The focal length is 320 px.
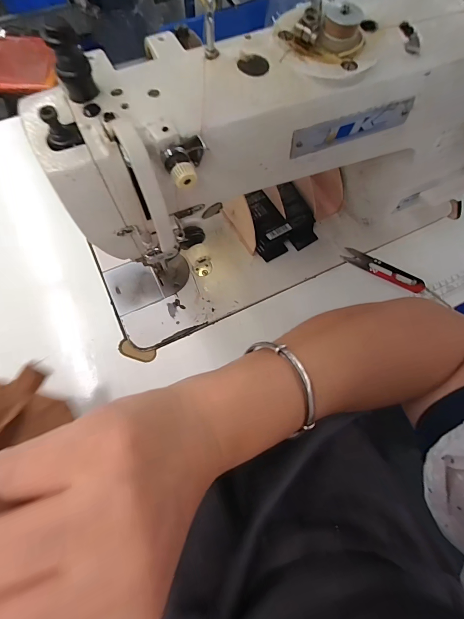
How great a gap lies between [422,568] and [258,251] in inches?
17.85

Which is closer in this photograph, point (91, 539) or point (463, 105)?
point (91, 539)

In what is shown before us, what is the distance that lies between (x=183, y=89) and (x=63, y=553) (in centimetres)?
23.8

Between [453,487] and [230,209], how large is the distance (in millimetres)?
349

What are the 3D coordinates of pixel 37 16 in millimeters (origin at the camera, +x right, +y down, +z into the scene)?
(-753, -1139, 1257)

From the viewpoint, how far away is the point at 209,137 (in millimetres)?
210

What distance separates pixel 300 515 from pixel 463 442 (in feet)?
1.113

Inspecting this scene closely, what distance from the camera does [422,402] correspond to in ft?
0.767

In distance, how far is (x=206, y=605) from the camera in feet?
1.227

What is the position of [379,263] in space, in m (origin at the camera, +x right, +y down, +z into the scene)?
(0.189, -0.059, 0.410)

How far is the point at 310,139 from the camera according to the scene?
0.241 m

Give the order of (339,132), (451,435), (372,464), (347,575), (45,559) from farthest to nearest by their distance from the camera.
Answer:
(372,464)
(347,575)
(339,132)
(451,435)
(45,559)

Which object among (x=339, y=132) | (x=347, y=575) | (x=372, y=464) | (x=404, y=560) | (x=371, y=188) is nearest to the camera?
(x=339, y=132)

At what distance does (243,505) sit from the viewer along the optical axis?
46.2 centimetres

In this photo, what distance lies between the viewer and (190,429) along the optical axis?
0.155 m

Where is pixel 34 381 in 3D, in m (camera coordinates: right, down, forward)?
(-0.169, 0.061, 0.282)

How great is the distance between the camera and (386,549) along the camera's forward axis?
16.87 inches

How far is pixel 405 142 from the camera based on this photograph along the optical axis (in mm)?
291

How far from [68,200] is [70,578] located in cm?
19.6

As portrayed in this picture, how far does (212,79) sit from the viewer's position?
0.201 meters

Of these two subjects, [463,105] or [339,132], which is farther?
[463,105]

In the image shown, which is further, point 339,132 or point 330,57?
point 339,132

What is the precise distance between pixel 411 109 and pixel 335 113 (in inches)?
2.90
